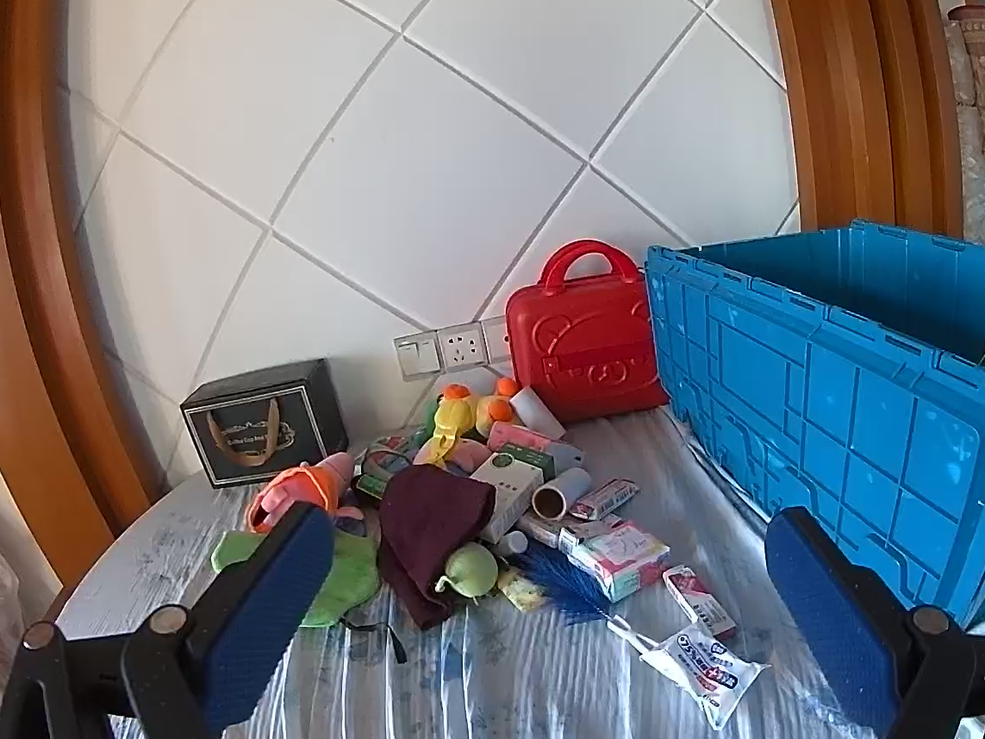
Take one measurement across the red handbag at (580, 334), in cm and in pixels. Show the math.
Physical size ≈ 28.7 cm
Edges: (564, 246), (596, 416)
Apparent size = sqrt((596 - 564)^2 + (416 - 246)^2) = 173 px
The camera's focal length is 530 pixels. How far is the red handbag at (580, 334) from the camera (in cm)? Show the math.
Distance from the camera = focal length * physical size / apparent size = 530 * 28.7 / 173 = 87.9 cm
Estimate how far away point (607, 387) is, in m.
0.879
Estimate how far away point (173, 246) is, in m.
0.807
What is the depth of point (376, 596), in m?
0.572
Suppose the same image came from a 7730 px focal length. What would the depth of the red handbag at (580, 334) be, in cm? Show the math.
Distance from the camera = focal length * physical size / apparent size = 7730 * 28.7 / 173 = 1282.4 cm
